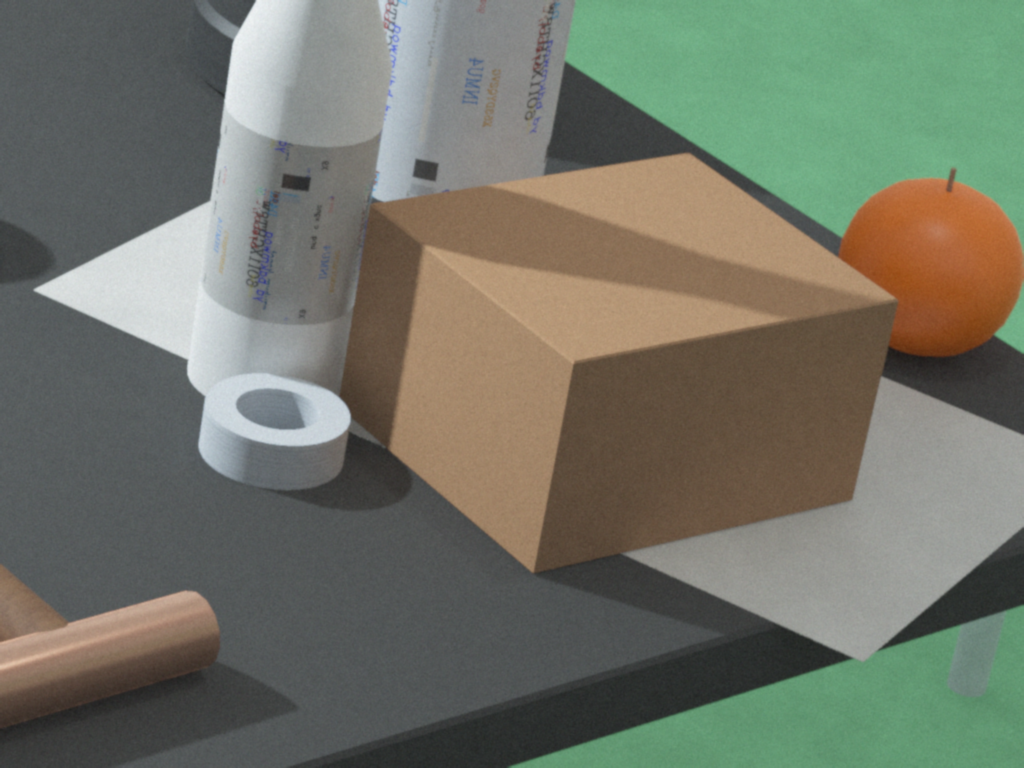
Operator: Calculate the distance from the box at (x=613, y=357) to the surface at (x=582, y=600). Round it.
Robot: Around 0.1 meters
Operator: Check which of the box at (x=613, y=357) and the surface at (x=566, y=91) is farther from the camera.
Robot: The surface at (x=566, y=91)
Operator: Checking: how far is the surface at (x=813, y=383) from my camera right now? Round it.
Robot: Around 1.5 meters
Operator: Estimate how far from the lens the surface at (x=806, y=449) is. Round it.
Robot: Around 1.5 meters
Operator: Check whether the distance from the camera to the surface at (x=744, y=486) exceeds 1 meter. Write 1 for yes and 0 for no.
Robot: 1
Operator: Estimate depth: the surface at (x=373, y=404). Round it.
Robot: Around 1.5 meters
